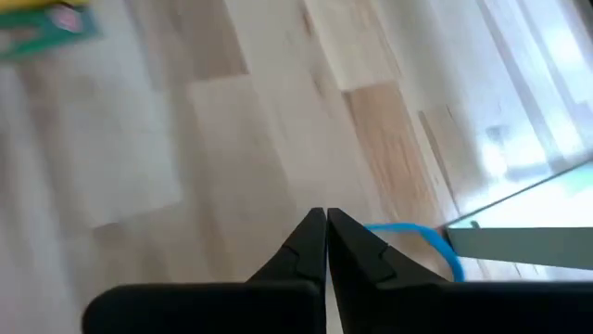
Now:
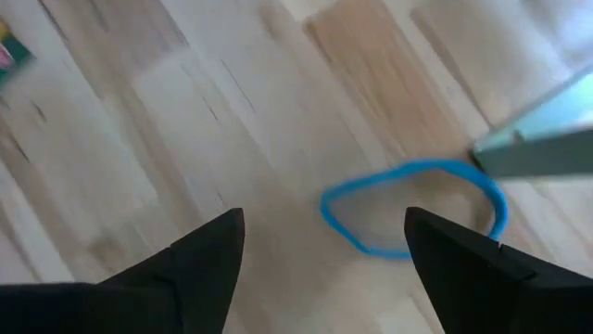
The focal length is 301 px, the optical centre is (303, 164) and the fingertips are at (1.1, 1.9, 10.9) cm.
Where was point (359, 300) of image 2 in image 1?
out of view
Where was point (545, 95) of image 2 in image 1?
[494, 202]
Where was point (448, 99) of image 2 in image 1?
[435, 186]
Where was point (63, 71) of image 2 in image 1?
[126, 56]
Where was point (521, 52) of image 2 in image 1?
[484, 168]
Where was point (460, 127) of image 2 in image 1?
[439, 209]
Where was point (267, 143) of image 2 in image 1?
[293, 178]
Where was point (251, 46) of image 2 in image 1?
[300, 94]
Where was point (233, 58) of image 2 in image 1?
[283, 98]
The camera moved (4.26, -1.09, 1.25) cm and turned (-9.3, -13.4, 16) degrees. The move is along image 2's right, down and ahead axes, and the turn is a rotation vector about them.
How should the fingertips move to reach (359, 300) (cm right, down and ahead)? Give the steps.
In image 1: out of view, so can't triangulate
Depth ~ 12.1 cm
Right of the camera = (x - centre x) * depth / focal length = (359 - 303) * 12.1 / 301 = 2.3 cm
Down from the camera = (y - centre y) * depth / focal length = (300 - 164) * 12.1 / 301 = 5.5 cm
From the fingertips = (right, down, depth) - fingertips = (2.3, 5.5, 12.1) - (1.1, 1.9, 10.9) = (1.2, 3.6, 1.2) cm
Would closing now pinch that exact spot? no
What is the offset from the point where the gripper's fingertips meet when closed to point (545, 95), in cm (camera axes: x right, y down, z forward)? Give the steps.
In image 1: (494, 202)
Lens distortion: small
With the camera's turn undone = (494, 202) rotated by (9.3, 13.4, -16) degrees = (611, 79)
Shift in x = 611 - 545 = 66 px
Pixels from centre = 611 - 303 = 308 px
Depth = (focal length * move right - pixels from centre * move ahead) / shift = (301 * 4.26 - 308 * 1.25) / 66 = (1282.26 - 385) / 66 = 897.26 / 66 = 13.6 cm
Right of the camera ~ 11.1 cm
Down from the camera ~ -3.2 cm
From the fingertips = (right, down, depth) - fingertips = (11.1, -3.2, 13.6) - (1.1, 1.9, 10.9) = (10.0, -5.1, 2.7) cm
Would closing now pinch that exact spot? no
